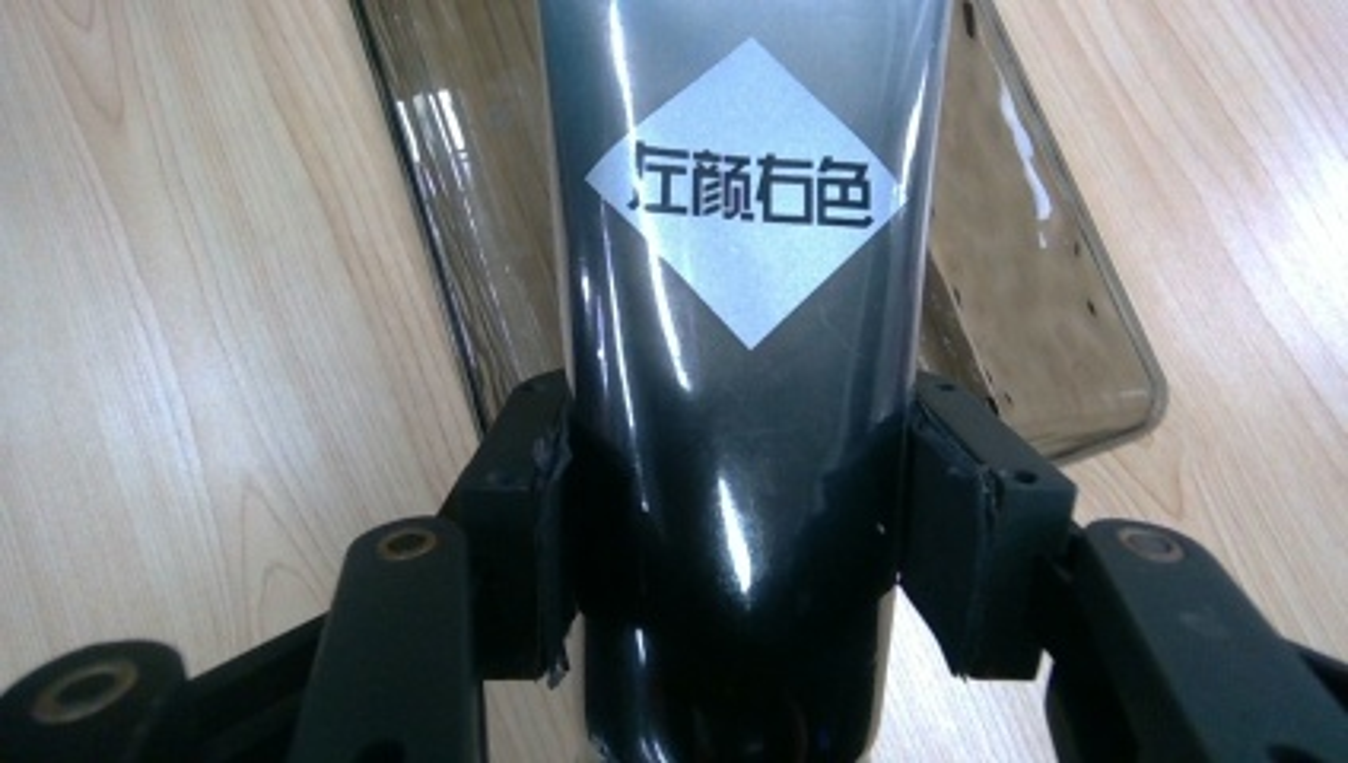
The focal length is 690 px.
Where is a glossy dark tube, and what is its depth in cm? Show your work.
Pixel: (739, 319)
Endpoints: (570, 379), (910, 379)
Span in the image = 910 - 570 = 340 px
Actual span ~ 4.0 cm
Distance = focal length * actual span / span in the image = 690 * 4.0 / 340 = 8.1 cm
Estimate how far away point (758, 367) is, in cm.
7.4
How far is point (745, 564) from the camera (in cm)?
7.7
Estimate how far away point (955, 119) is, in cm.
20.6
